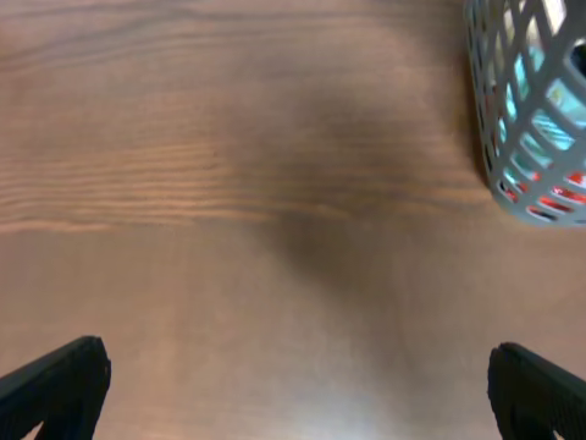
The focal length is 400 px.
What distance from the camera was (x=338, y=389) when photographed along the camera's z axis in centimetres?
29.3

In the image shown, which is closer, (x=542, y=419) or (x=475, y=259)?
(x=542, y=419)

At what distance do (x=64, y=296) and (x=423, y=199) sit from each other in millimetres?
327

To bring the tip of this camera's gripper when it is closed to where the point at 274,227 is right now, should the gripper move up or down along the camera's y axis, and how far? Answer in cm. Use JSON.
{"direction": "up", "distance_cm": 2.7}

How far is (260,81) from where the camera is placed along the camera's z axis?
394 millimetres

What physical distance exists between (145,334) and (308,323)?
0.138 meters

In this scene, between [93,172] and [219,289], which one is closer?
[219,289]

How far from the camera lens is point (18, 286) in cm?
36.9

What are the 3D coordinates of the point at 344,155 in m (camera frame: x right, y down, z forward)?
(0.046, -0.057, 0.352)

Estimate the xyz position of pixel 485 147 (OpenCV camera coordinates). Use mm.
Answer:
(143, -54, 292)

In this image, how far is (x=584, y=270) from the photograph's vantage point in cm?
28.8

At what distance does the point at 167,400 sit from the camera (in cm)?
31.3

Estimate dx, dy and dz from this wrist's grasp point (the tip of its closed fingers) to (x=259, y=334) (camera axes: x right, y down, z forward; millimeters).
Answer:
(-27, 57, 221)

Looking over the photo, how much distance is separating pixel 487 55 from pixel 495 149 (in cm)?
6.1

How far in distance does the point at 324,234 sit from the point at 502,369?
0.247m

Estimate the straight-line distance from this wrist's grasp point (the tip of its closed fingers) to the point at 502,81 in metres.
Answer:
0.207

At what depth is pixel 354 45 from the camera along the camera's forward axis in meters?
0.387

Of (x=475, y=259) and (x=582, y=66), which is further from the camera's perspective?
(x=475, y=259)

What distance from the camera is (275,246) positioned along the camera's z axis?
337mm

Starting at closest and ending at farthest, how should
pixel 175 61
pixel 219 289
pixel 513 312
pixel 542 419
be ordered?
1. pixel 542 419
2. pixel 513 312
3. pixel 219 289
4. pixel 175 61

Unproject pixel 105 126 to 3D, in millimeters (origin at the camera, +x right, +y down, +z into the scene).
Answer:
(-194, -97, 411)

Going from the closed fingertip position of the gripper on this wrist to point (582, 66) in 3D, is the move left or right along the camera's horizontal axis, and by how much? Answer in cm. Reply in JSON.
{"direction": "right", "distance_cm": 11.0}

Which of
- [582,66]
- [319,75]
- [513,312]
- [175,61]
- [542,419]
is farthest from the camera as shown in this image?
[175,61]

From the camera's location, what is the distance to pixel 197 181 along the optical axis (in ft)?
1.216

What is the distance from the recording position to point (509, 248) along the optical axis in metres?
0.303

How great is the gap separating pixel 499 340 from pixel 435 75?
234 millimetres

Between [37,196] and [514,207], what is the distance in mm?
433
